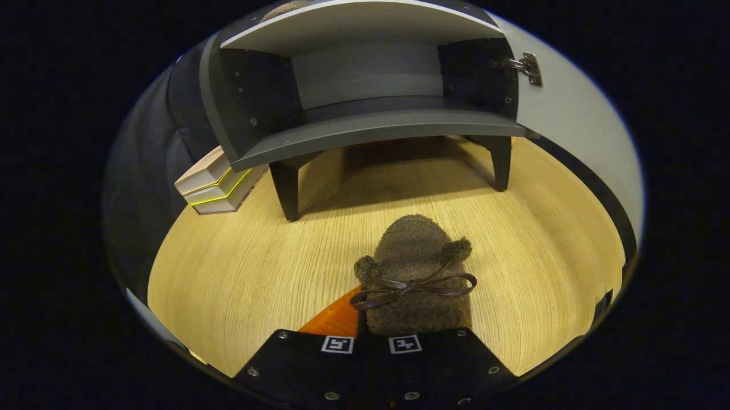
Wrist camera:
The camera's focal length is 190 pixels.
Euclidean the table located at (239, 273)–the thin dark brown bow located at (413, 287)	8.4 inches.
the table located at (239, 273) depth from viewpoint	7.2 inches.
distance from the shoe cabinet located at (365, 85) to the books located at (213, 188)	15.3 inches.
